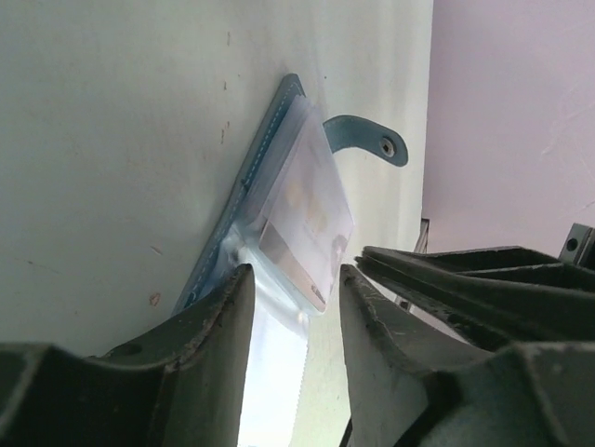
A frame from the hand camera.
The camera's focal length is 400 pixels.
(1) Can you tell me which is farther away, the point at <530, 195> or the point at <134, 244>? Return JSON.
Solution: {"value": "point at <530, 195>"}
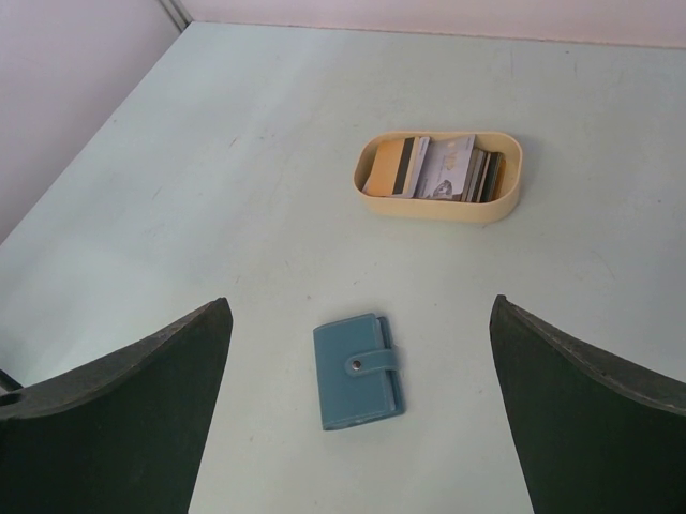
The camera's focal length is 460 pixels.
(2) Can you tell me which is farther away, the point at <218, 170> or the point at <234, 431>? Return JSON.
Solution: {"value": "point at <218, 170>"}
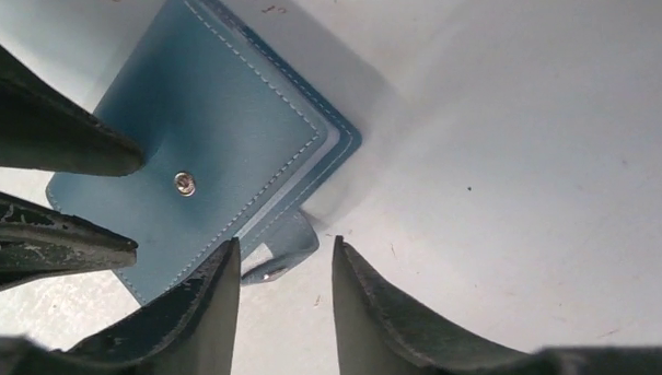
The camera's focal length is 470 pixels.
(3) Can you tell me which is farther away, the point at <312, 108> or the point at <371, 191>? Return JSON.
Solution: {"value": "point at <371, 191>"}
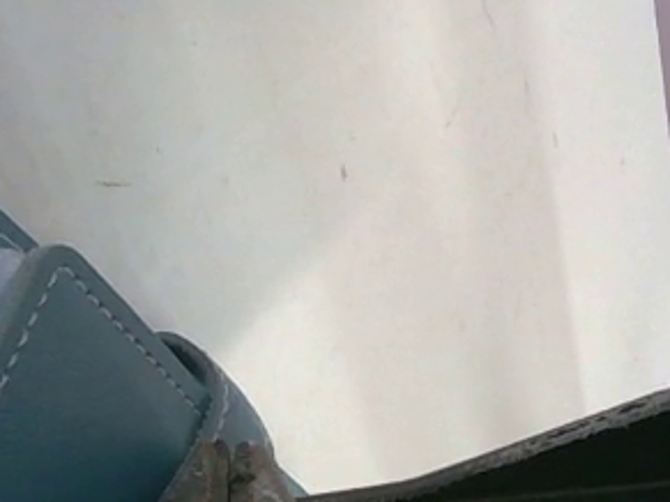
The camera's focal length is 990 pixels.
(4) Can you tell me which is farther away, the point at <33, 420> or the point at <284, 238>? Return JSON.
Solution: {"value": "point at <284, 238>"}
